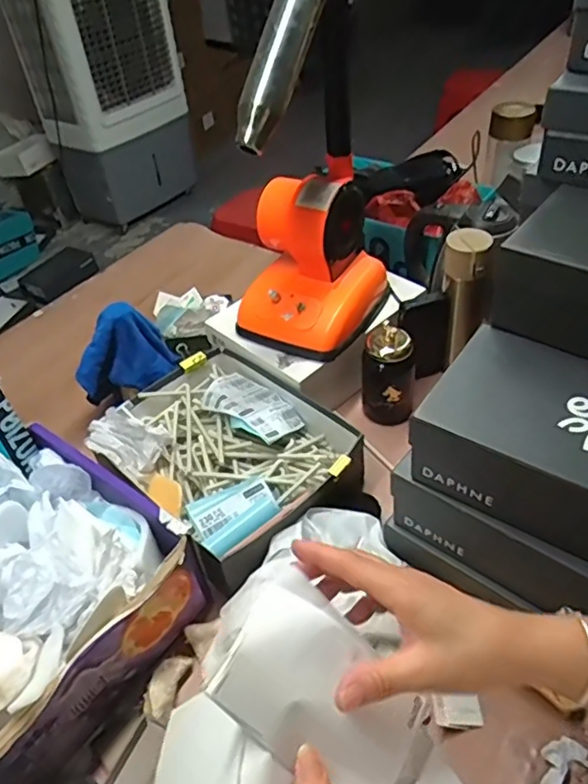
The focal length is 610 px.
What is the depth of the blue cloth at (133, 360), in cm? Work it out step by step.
Opposite edges: (76, 381), (160, 331)
Actual span ~ 14.6 cm
Apparent span = sqrt((160 - 76)**2 + (381 - 331)**2) = 98 px
Depth = focal length * actual span / apparent span = 610 * 14.6 / 98 = 90.9 cm
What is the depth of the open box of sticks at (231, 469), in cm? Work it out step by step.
Opposite edges: (135, 395), (240, 587)
Actual span ~ 30.3 cm
Apparent span = sqrt((240 - 135)**2 + (587 - 395)**2) = 219 px
Depth = focal length * actual span / apparent span = 610 * 30.3 / 219 = 84.4 cm
